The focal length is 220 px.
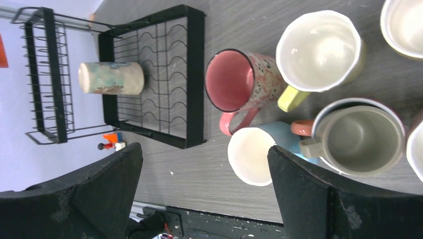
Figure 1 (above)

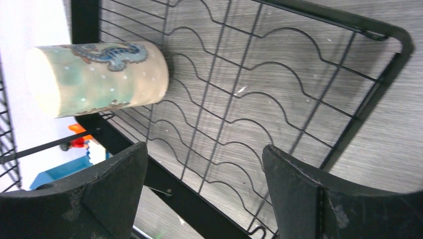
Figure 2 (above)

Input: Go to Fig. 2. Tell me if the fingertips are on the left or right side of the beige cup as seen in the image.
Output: right
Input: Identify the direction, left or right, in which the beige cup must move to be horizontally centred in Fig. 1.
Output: left
